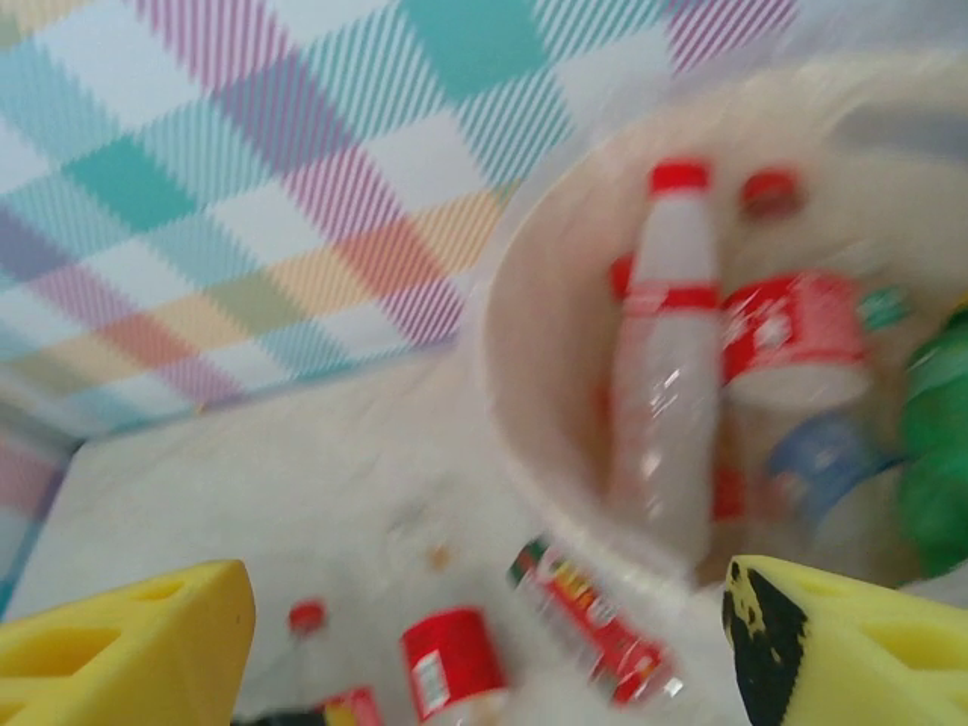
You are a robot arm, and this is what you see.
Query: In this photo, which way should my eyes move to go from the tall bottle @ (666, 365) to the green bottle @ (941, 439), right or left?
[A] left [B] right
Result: B
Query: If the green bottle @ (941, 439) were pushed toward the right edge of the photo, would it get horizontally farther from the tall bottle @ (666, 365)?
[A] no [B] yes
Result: B
